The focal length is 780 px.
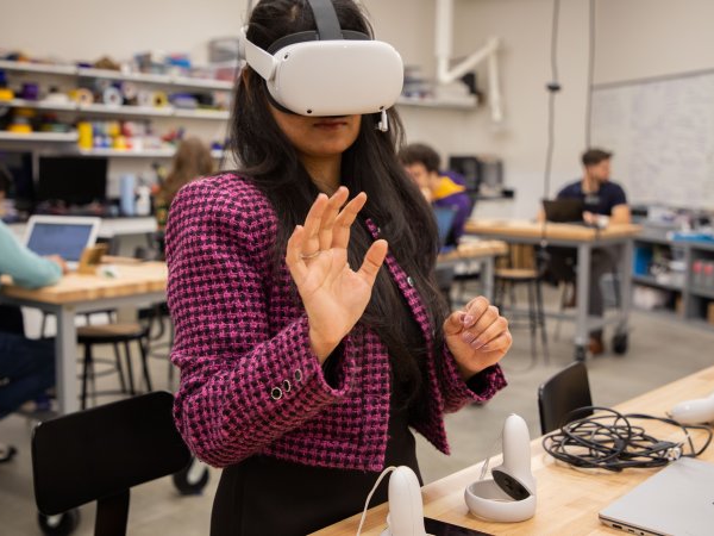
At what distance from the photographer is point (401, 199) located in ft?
4.30

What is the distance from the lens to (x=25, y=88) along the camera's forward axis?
18.1 feet

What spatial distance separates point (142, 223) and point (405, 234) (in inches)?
193

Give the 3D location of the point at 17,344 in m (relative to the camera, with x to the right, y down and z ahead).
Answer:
(-1.30, 0.29, 3.00)

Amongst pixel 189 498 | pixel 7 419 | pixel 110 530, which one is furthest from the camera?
pixel 7 419

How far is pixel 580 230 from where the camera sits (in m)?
4.95

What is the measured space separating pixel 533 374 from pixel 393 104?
388 centimetres

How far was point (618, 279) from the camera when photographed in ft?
17.7

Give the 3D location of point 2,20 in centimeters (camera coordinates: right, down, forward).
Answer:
(-255, -178, 564)

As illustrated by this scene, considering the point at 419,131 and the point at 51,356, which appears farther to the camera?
the point at 419,131

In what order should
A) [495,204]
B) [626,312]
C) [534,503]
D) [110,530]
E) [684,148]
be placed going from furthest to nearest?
[495,204], [684,148], [626,312], [110,530], [534,503]

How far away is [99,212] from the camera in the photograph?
5649mm

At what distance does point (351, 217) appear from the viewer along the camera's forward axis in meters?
0.92

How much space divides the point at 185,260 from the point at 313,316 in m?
0.22

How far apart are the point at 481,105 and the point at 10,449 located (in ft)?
21.9

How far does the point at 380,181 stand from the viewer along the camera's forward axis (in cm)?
126

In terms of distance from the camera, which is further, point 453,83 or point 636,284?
point 453,83

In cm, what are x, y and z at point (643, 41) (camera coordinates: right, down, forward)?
(262, -207, 712)

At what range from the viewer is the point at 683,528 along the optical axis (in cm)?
105

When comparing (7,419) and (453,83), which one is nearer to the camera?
(7,419)

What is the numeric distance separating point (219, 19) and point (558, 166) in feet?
12.0

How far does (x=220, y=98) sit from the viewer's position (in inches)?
266

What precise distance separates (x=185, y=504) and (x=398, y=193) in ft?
6.75
